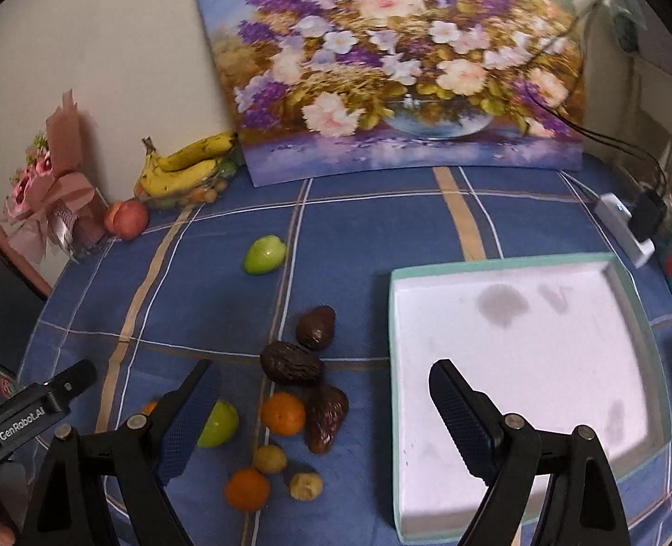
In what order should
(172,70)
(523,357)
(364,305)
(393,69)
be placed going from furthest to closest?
(172,70) → (393,69) → (364,305) → (523,357)

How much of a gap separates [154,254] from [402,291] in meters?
0.386

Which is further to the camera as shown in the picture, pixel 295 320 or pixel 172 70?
pixel 172 70

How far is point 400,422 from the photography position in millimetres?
202

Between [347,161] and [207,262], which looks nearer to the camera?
[207,262]

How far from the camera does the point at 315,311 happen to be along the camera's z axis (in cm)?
26.0

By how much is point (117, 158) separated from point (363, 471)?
712 millimetres

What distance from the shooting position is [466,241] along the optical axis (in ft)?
0.974

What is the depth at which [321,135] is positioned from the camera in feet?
1.292

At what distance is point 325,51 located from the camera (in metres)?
0.310

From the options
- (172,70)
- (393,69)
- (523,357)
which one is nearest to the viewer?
(523,357)

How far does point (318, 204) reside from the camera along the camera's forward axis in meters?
0.387

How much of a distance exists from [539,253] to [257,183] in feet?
1.401

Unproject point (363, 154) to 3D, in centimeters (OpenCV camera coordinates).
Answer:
(4.3, -18.0, 40.7)

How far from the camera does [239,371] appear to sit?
0.256 metres

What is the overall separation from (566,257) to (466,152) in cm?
22.8

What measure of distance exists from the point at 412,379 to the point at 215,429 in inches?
6.70

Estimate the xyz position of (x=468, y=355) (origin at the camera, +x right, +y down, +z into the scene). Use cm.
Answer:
(11.7, 7.1, 22.4)

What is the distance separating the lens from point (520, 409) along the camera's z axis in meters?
0.184

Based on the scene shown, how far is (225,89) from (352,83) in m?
0.190

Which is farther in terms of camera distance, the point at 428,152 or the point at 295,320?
the point at 428,152

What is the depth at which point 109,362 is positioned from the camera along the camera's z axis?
28.3 cm

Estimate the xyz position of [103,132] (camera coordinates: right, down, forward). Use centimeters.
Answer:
(-50.5, -31.8, 41.8)
